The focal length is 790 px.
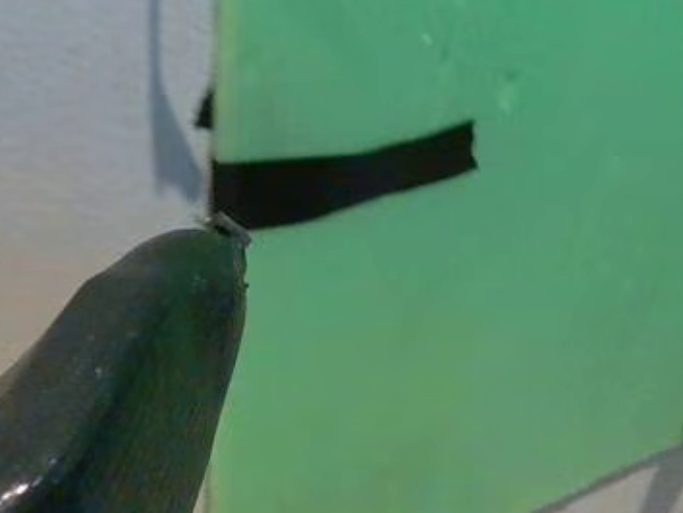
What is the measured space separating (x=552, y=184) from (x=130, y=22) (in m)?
0.12

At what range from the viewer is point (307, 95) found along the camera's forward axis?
0.16 meters

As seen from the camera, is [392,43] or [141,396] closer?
[141,396]

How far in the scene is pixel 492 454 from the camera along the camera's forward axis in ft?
0.94

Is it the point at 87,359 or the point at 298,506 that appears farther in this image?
the point at 298,506

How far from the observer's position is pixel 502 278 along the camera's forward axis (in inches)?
8.90

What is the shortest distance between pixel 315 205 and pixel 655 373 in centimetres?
18.9

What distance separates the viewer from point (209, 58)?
15.4 cm

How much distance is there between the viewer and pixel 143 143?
0.16 m

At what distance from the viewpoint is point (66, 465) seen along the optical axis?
6.3cm

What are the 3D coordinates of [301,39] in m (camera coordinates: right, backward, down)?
(-0.007, -0.155, -0.043)

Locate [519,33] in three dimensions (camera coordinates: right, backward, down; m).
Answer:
(0.041, -0.173, -0.051)

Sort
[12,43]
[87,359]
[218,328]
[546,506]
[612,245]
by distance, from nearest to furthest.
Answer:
[87,359] → [218,328] → [12,43] → [612,245] → [546,506]

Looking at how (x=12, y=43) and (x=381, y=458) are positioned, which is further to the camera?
(x=381, y=458)

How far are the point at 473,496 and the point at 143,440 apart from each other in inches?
9.82

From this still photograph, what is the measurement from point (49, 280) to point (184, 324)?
4.32 inches

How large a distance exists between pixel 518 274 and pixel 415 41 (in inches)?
3.53

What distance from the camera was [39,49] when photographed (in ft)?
0.49

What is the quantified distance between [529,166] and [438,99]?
0.129ft

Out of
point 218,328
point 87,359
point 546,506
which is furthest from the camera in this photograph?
point 546,506

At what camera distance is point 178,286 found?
3.20 inches

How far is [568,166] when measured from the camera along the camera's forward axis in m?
0.21

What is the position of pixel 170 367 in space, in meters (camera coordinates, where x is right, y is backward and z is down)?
(-0.016, -0.078, 0.010)
